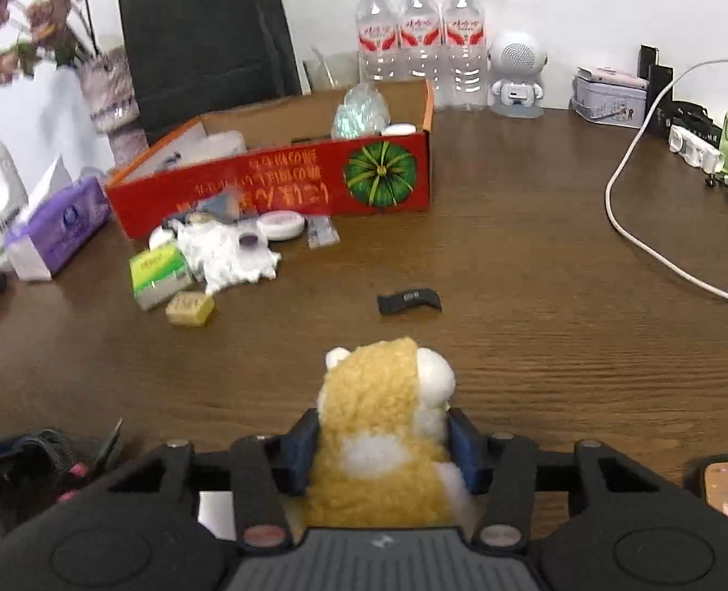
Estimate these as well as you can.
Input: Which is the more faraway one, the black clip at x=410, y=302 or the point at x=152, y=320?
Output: The point at x=152, y=320.
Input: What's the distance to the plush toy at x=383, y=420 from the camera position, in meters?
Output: 0.117 meters.
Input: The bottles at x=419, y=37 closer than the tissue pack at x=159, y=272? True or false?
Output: False.
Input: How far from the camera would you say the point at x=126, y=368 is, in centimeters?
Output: 24.5 centimeters.
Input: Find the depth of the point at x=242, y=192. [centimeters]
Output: 33.3 centimeters.
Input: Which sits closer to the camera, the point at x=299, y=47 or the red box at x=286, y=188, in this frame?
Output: The red box at x=286, y=188.
